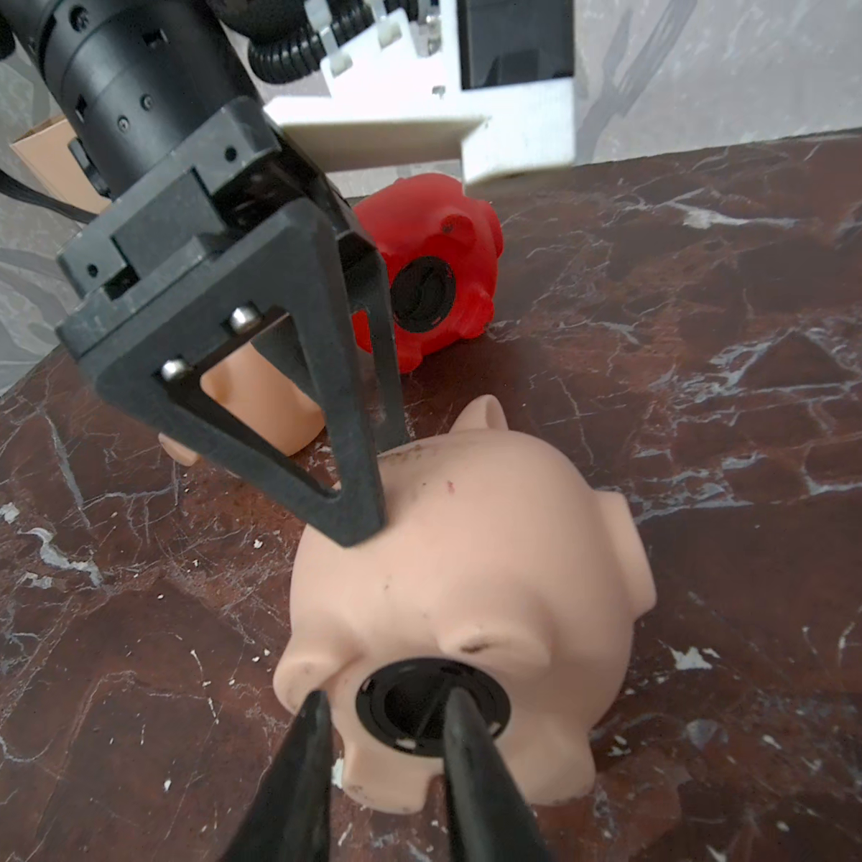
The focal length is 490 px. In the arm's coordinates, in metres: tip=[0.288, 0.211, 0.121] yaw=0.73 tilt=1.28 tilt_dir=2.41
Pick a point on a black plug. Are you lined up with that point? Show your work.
Black plug: at (402, 706)
Where the gripper would land if it went straight down: (495, 826)
Error right in the picture ≈ -0.009 m
Error up in the picture ≈ 0.013 m
Picture right, in the arm's axes = (cos(yaw), sin(yaw)) = (cos(0.73), sin(0.73)) = (0.745, 0.667)
Picture up, in the arm's axes = (-sin(yaw), cos(yaw)) = (-0.667, 0.745)
Move = error right × picture right + error up × picture up = -0.009 × (0.745, 0.667) + 0.013 × (-0.667, 0.745) = (-0.015, 0.004) m
Goal = tip + move = (0.288, 0.211) + (-0.015, 0.004) = (0.273, 0.215) m
Distance to move = √((-0.015)² + 0.004²) = 0.016 m
Lined up (within 0.02 m)? 0.016 < 0.02, so yes
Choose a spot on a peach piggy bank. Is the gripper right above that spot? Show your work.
Peach piggy bank: at (470, 567)
Where the gripper would land if it went straight down: (495, 826)
Error right in the picture ≈ 0.019 m (as if seen from straight overhead; perspective puts the point's pixel left of the landing spot)
Error up in the picture ≈ 0.033 m
Picture right, in the arm's axes = (cos(yaw), sin(yaw)) = (cos(0.73), sin(0.73)) = (0.745, 0.667)
Picture up, in the arm's axes = (-sin(yaw), cos(yaw)) = (-0.667, 0.745)
Move = error right × picture right + error up × picture up = 0.019 × (0.745, 0.667) + 0.033 × (-0.667, 0.745) = (-0.008, 0.037) m
Goal = tip + move = (0.288, 0.211) + (-0.008, 0.037) = (0.280, 0.248) m
Distance to move = √((-0.008)² + 0.037²) = 0.038 m
Lined up (within 0.02 m)? 0.038 ≥ 0.02, so no
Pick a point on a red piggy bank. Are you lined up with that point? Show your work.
Red piggy bank: at (426, 223)
Where the gripper would land if it went straight down: (495, 826)
Error right in the picture ≈ 0.018 m (as if seen from straight overhead; perspective puts the point's pixel left of the landing spot)
Error up in the picture ≈ 0.243 m
Picture right, in the arm's axes = (cos(yaw), sin(yaw)) = (cos(0.73), sin(0.73)) = (0.745, 0.667)
Picture up, in the arm's axes = (-sin(yaw), cos(yaw)) = (-0.667, 0.745)
Move = error right × picture right + error up × picture up = 0.018 × (0.745, 0.667) + 0.243 × (-0.667, 0.745) = (-0.149, 0.193) m
Goal = tip + move = (0.288, 0.211) + (-0.149, 0.193) = (0.139, 0.404) m
Distance to move = √((-0.149)² + 0.193²) = 0.244 m
Lined up (within 0.02 m)? 0.244 ≥ 0.02, so no
